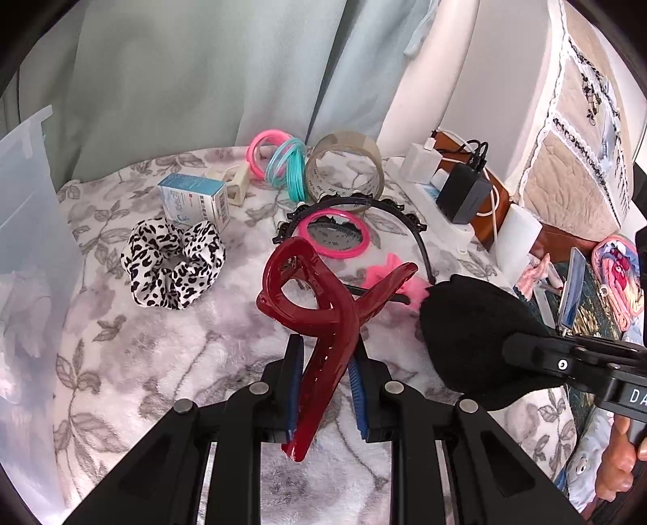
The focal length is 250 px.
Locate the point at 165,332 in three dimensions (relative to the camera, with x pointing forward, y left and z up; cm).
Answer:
(15.0, 11.3, -4.0)

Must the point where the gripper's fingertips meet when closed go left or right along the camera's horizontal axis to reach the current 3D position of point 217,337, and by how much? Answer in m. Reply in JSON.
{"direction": "left", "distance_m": 0.071}

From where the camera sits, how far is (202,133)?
0.280 meters

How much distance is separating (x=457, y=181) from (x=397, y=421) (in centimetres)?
26.0

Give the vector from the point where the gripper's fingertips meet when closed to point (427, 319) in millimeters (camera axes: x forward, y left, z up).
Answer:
(21, -70, 7)

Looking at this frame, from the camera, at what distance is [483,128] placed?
0.246 m

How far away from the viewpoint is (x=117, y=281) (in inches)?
6.44

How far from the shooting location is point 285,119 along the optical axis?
0.958ft

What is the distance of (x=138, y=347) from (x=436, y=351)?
20.6 centimetres

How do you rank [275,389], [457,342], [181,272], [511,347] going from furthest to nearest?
[181,272] > [457,342] > [511,347] > [275,389]

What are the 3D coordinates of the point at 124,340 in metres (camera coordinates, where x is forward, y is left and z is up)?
(0.137, 0.146, -0.047)

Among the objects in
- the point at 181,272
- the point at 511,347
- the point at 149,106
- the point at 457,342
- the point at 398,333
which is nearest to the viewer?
the point at 511,347

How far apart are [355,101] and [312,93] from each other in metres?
0.072

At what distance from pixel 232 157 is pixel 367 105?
0.220 m

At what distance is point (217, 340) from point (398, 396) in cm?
12.8

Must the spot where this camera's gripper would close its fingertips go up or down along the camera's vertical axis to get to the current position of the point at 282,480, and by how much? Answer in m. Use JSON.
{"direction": "down", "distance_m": 0.083}

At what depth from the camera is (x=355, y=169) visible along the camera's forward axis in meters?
0.350

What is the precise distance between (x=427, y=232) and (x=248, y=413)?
27.9 cm

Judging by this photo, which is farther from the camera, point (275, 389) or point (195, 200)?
point (195, 200)

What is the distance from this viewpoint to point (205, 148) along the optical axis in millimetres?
298

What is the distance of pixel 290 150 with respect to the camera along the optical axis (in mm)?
228

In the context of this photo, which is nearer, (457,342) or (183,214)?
(457,342)

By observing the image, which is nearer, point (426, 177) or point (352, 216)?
point (352, 216)

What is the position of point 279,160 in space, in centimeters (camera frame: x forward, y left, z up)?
(22.7, 4.2, 11.7)

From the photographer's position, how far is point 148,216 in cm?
21.7

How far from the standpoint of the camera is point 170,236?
154 mm

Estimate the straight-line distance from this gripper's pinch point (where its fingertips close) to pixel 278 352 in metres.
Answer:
0.044
